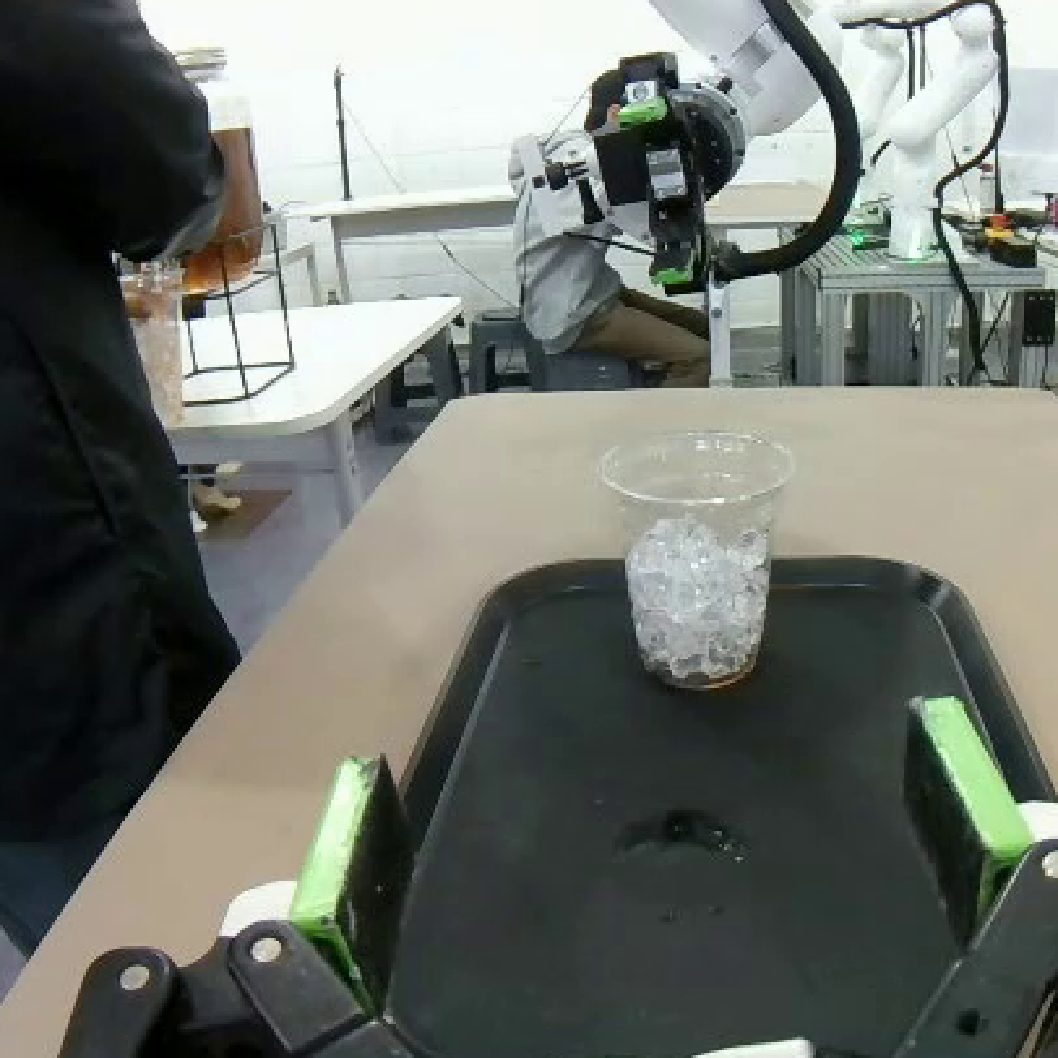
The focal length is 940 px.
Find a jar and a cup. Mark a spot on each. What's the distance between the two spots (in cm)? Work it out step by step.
Jar: at (228, 269), depth ≈ 91.7 cm
Cup: at (720, 530), depth ≈ 40.5 cm
Offset in the image plane ≈ 51.4 cm
Depth offset = 91.7 − 40.5 = 51.2 cm
Total distance = √(offset in the image plane² + depth offset²) = √(51.4² + 51.2²) = 72.5 cm
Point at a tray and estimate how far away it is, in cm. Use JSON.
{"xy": [663, 874], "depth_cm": 33.6}
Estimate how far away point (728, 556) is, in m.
0.412
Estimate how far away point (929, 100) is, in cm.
209.7
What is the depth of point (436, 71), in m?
3.793
